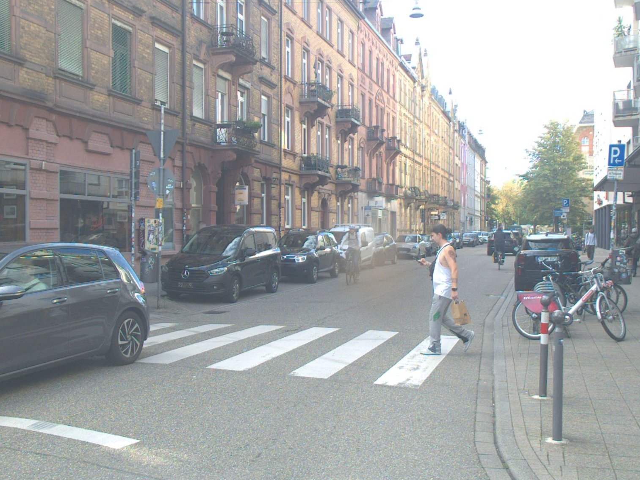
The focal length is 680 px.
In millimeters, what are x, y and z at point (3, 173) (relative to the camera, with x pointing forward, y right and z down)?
(16478, -7733, -1549)

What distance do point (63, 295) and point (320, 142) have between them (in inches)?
1304

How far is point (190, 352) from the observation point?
8898 millimetres

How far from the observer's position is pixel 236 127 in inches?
1096

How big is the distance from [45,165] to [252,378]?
11555 millimetres

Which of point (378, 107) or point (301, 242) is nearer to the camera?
point (301, 242)

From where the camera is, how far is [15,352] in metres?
6.34

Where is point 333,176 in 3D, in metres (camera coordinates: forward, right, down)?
(40.96, 0.77, -3.65)

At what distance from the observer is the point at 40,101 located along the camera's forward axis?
53.6 ft

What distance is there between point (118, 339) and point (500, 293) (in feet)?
44.6

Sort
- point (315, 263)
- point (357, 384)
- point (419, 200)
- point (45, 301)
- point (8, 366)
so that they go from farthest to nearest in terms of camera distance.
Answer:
point (419, 200) → point (315, 263) → point (357, 384) → point (45, 301) → point (8, 366)

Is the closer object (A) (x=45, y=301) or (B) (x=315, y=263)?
(A) (x=45, y=301)

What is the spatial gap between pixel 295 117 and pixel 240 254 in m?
18.8

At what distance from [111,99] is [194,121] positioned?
4.75 m

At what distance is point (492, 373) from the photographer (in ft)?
26.2

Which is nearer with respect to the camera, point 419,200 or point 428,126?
point 419,200

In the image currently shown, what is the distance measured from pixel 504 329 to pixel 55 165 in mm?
11921

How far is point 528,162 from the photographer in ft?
242

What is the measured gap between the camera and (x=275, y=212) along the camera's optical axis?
105 feet

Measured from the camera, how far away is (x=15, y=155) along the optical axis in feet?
52.0

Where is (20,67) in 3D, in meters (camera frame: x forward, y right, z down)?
(15.96, -7.10, -3.90)

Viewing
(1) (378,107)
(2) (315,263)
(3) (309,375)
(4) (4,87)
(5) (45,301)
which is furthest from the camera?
(1) (378,107)

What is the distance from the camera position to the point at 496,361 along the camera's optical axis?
28.6ft
